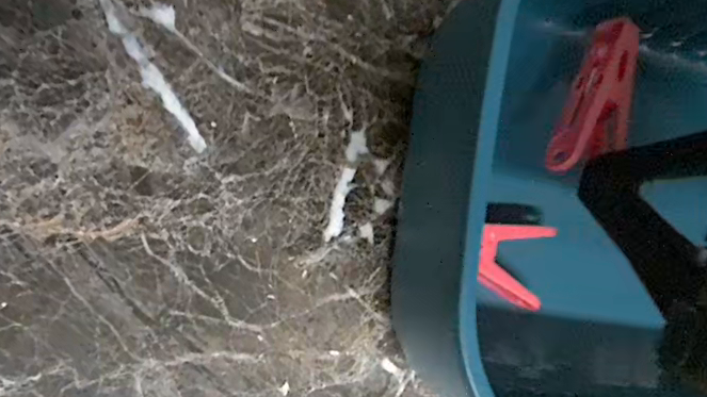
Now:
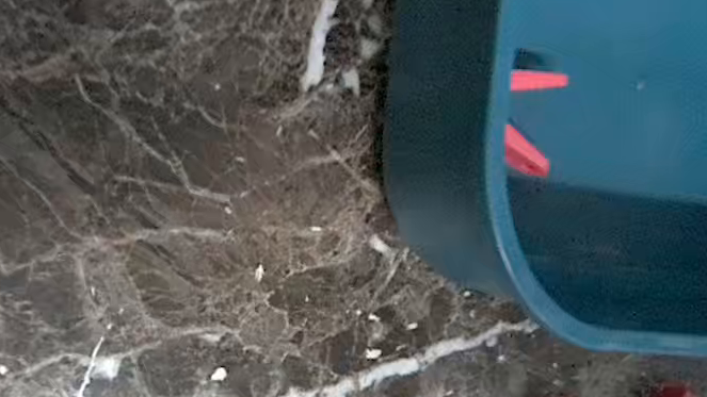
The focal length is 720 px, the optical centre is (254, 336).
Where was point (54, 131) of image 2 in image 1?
[123, 277]
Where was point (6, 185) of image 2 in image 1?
[84, 319]
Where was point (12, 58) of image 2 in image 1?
[94, 222]
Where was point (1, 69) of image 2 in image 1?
[85, 231]
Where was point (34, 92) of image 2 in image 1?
[109, 247]
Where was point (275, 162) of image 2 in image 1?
[301, 298]
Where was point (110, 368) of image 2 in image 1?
out of view
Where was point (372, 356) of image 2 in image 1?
out of view
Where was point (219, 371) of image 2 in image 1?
out of view
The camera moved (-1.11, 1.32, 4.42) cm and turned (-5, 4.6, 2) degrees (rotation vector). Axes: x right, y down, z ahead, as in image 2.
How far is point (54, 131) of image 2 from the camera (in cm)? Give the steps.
In image 1: (123, 277)
Lens distortion: small, but non-square pixels can throw off triangulation
Estimated depth ≈ 18.7 cm
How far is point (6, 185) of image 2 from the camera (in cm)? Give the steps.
In image 1: (84, 319)
Lens distortion: small, but non-square pixels can throw off triangulation
Estimated depth ≈ 18.4 cm
